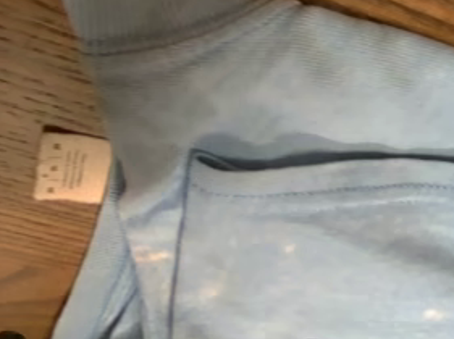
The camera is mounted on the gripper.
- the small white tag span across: 0.02 m
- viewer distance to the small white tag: 0.17 m
